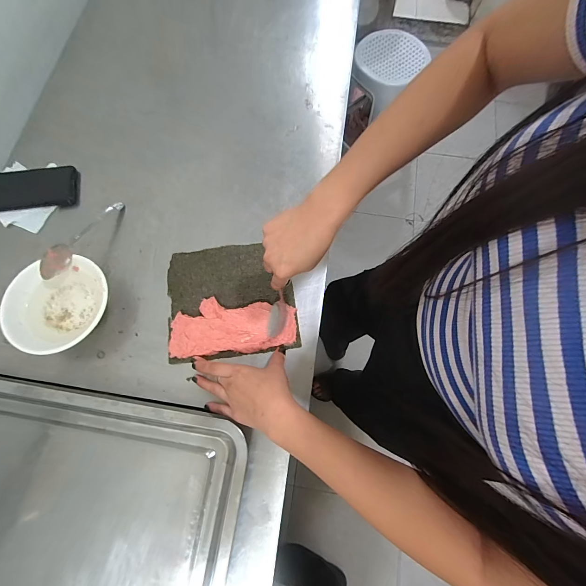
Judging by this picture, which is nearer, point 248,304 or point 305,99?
point 248,304

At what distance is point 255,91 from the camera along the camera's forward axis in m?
0.601

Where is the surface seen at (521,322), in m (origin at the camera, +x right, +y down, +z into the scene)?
(0.111, 0.014, 0.149)

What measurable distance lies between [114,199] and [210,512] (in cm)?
51.5

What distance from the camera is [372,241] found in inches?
56.92

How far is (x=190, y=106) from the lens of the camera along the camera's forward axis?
576 mm

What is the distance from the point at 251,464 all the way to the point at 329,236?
317 millimetres

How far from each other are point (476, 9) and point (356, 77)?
1.237m

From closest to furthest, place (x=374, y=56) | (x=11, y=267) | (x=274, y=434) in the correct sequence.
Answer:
1. (x=274, y=434)
2. (x=11, y=267)
3. (x=374, y=56)

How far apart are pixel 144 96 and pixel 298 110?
0.305 m

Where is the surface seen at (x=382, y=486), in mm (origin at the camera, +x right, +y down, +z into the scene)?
(82, 177, 272)

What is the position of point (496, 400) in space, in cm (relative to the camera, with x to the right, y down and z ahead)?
(10.5, 5.6, 15.7)

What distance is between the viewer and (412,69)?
3.666ft

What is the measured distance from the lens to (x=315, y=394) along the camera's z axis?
3.817ft

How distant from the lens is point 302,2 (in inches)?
27.52

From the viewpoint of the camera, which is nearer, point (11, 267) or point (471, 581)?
point (471, 581)

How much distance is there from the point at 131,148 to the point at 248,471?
574 millimetres

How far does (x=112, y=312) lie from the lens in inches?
17.92

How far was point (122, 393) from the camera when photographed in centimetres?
41.5

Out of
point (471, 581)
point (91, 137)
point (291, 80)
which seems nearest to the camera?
point (471, 581)

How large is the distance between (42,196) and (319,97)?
0.544 m

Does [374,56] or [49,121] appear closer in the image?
[49,121]

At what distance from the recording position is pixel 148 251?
49.6cm
